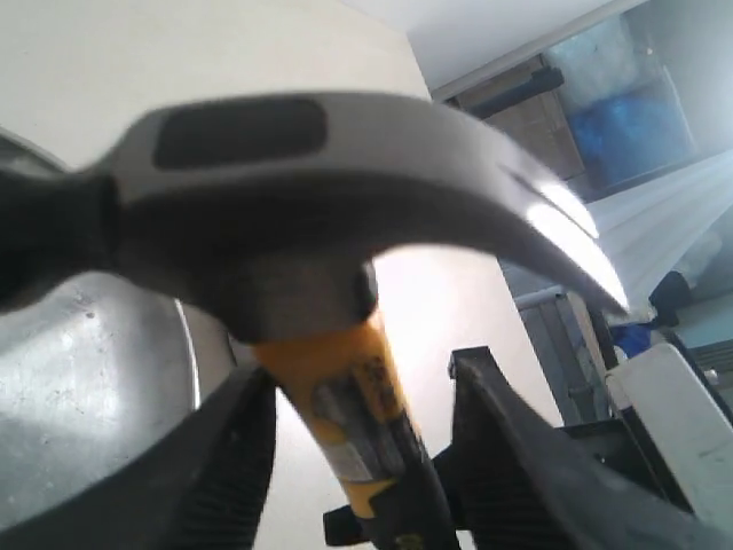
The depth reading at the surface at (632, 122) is 3.37 m.
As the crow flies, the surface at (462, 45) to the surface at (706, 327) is 3.10 m.
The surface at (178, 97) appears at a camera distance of 0.36 m.
